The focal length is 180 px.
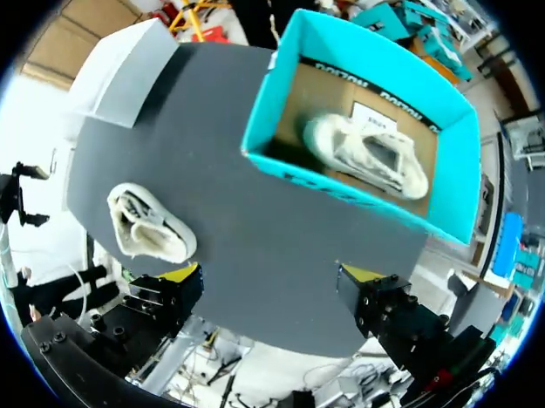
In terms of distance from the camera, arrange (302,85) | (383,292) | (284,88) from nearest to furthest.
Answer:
(383,292) → (284,88) → (302,85)

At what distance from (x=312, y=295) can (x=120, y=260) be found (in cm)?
52.7

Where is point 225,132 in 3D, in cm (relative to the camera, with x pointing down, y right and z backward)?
(-14.3, -9.5, -34.4)

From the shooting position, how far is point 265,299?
35.8 cm

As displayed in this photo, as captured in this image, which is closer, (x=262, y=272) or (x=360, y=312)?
(x=360, y=312)

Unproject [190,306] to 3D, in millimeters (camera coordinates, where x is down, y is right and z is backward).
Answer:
(58, -46, -86)

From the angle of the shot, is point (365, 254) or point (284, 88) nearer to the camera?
point (284, 88)

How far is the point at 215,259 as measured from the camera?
1.179ft

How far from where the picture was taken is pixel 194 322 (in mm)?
971

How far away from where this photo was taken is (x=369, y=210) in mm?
335

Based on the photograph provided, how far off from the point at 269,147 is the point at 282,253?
0.20 m

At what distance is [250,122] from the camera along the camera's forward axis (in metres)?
0.18

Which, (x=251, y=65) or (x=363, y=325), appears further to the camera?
(x=251, y=65)

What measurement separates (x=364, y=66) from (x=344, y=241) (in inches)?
14.08

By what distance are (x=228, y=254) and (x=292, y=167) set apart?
246 millimetres

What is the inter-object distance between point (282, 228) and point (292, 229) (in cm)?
2.0

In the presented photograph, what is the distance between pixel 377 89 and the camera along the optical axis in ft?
0.96

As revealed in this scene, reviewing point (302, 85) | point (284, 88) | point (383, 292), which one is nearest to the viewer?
point (383, 292)

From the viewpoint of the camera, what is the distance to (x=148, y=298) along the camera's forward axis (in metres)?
0.06

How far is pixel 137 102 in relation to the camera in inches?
12.97

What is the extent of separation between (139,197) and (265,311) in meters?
0.38

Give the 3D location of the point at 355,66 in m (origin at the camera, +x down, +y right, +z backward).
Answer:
(-0.273, 0.166, -0.264)

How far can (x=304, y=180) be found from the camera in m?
0.25
